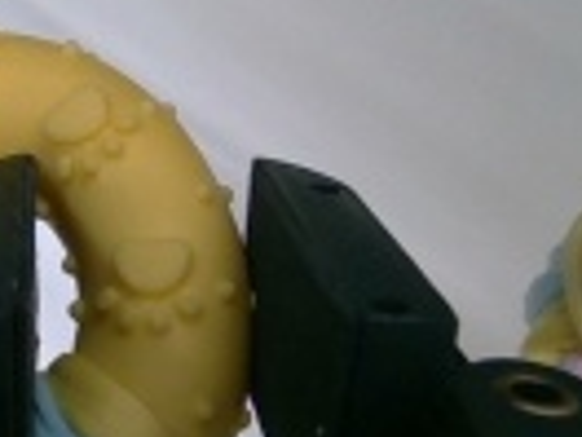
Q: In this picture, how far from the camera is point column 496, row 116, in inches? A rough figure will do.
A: 10
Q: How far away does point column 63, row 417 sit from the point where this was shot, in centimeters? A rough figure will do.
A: 9
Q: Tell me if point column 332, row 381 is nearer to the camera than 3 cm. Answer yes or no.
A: no
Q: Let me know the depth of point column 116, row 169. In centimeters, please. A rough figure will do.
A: 10
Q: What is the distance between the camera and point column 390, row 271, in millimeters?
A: 85
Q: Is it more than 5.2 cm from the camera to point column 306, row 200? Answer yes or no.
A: yes
